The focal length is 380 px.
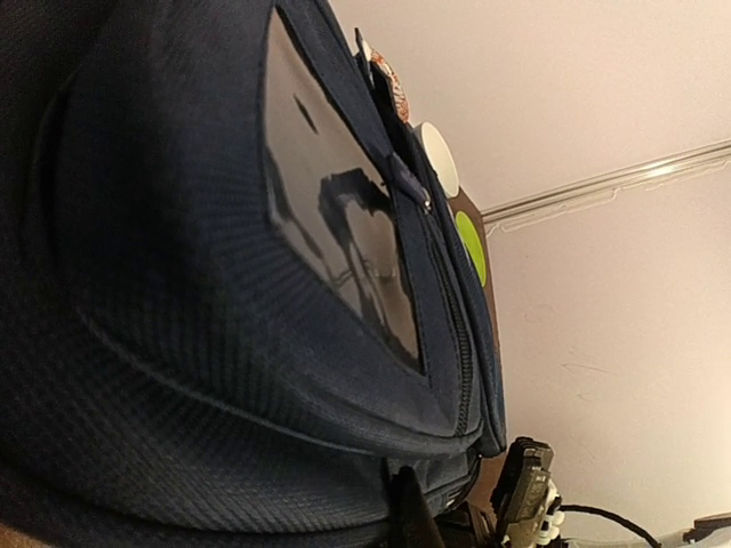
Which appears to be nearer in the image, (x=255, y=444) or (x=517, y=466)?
(x=255, y=444)

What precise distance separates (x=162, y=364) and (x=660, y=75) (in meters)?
0.857

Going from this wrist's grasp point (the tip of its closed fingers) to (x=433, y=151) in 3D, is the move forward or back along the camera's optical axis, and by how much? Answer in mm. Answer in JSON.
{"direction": "forward", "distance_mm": 466}

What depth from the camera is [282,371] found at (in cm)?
6.6

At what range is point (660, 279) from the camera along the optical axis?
2.268 feet

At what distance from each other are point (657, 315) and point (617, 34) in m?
0.567

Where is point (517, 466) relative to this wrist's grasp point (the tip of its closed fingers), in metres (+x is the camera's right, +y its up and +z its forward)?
(0.088, -0.060, 0.118)

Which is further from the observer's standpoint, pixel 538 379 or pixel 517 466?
pixel 538 379

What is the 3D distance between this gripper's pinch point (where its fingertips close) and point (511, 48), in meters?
0.658

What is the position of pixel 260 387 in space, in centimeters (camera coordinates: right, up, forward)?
(-2.0, -1.8, 6.4)

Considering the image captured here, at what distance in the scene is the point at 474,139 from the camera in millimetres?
730

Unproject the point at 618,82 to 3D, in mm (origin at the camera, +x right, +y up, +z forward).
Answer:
(461, 385, 560)

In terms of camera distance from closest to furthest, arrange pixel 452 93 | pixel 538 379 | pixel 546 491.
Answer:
pixel 546 491 < pixel 452 93 < pixel 538 379

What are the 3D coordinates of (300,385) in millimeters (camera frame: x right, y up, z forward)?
(-14, -18, 69)

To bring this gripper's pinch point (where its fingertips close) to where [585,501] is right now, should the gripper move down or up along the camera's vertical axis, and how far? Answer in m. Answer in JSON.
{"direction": "down", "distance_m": 0.395}

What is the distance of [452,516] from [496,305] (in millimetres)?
724

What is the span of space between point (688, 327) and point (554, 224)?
414 millimetres

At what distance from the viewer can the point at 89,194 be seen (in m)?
0.052

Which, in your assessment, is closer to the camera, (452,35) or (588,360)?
(452,35)

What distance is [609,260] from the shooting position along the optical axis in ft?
2.552

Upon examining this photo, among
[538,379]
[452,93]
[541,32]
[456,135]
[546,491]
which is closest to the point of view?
[546,491]

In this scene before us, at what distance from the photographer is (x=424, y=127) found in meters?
0.533

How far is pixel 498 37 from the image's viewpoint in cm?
50.6

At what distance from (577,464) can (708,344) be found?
37.9 centimetres

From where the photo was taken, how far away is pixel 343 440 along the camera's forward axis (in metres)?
0.078

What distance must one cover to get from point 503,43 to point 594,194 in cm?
49.7

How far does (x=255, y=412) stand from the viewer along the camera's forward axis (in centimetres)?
6.4
